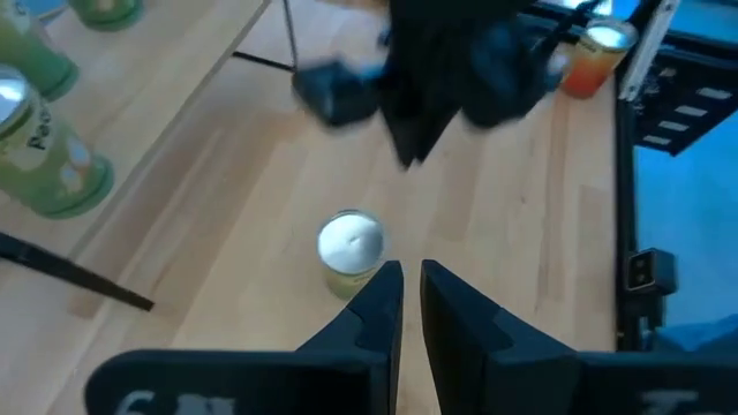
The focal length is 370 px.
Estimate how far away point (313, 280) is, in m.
0.440
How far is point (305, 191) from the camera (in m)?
0.495
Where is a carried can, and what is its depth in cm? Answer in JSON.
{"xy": [608, 39], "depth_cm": 52.2}
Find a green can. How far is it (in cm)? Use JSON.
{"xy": [98, 19], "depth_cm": 39.8}
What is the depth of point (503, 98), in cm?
20.6
